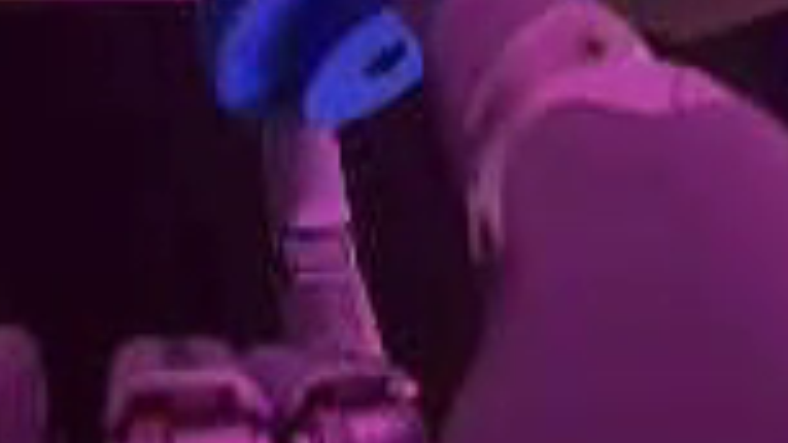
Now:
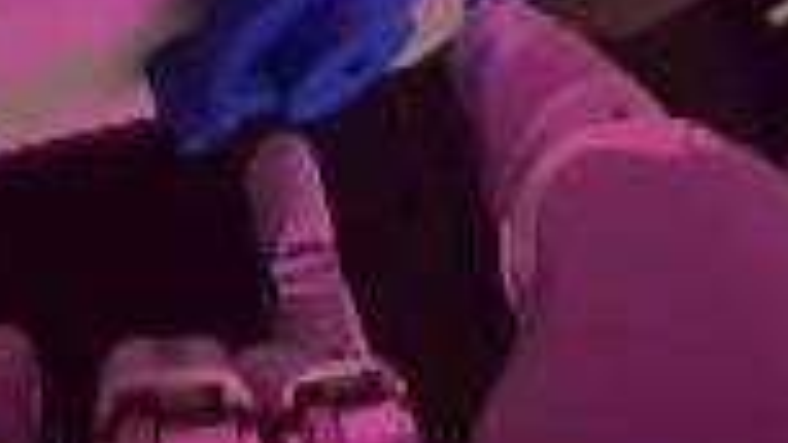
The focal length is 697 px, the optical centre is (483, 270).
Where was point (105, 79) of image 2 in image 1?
out of view
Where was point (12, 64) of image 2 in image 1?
out of view
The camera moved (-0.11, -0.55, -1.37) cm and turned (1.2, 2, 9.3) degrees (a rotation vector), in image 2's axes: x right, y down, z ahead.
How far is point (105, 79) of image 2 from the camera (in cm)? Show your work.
Match in image 1: out of view, so can't triangulate
Depth by eye ≈ 15.9 cm
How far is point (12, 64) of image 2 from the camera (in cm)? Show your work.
Match in image 1: out of view, so can't triangulate
Depth by eye ≈ 12.5 cm
